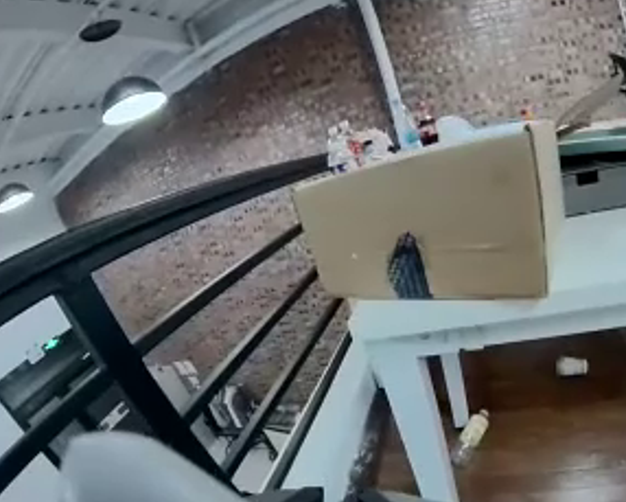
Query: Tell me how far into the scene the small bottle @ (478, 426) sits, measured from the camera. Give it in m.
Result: The small bottle @ (478, 426) sits about 0.87 m away.
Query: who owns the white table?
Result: Can't tell who owns it from the photo.
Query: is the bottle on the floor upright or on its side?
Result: It's lying on its side.
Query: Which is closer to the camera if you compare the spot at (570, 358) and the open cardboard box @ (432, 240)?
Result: Looks like the open cardboard box @ (432, 240).
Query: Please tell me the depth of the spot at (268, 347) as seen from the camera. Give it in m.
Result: It's about 4.48 m away.
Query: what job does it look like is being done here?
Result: Possibly picking up litter and bottles into a box, but a single frame doesn't confirm it.
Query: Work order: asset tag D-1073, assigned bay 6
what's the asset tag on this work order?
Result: D-1073
